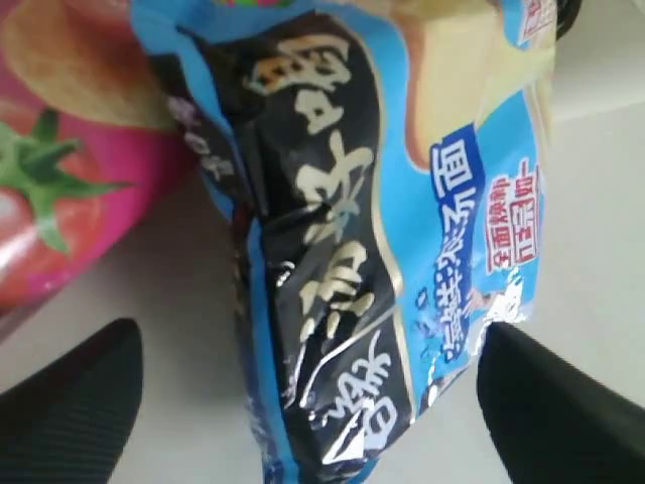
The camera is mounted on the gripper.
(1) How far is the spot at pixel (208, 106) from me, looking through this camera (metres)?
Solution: 0.091 metres.
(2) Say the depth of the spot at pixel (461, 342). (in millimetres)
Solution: 181 millimetres.
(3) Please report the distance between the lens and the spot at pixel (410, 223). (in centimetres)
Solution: 14.1 centimetres.
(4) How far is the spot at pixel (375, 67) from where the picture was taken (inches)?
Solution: 4.3 inches.
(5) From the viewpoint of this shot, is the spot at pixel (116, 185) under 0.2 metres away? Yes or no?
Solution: Yes.
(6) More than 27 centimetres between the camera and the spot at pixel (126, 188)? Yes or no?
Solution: No.
